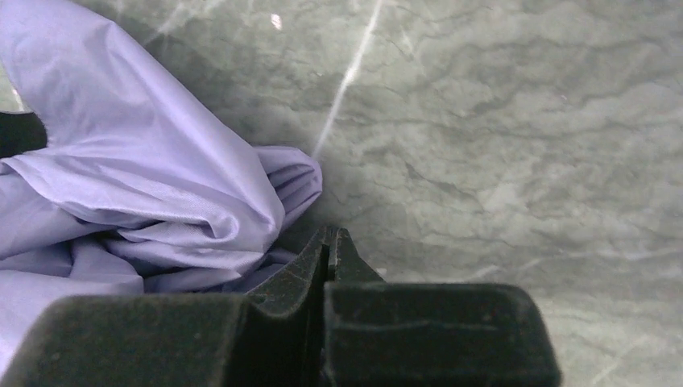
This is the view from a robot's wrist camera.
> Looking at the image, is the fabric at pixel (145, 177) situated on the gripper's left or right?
left
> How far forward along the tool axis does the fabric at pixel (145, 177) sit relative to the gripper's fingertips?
10 mm
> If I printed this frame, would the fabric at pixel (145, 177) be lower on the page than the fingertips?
no
